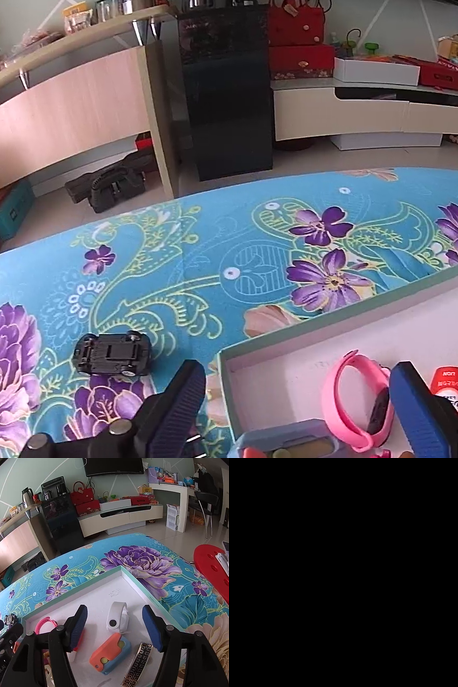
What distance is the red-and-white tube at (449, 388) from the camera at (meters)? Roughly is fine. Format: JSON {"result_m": 0.14}
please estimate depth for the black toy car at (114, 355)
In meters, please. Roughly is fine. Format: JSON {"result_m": 0.21}
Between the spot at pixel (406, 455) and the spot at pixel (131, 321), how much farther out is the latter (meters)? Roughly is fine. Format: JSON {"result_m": 0.15}
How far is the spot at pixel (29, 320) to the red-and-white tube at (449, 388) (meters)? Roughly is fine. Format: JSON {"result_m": 0.39}
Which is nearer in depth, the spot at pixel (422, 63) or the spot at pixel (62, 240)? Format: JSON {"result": "spot at pixel (62, 240)"}
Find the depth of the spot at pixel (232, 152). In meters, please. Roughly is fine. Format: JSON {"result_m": 1.25}
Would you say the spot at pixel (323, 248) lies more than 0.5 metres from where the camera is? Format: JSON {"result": false}
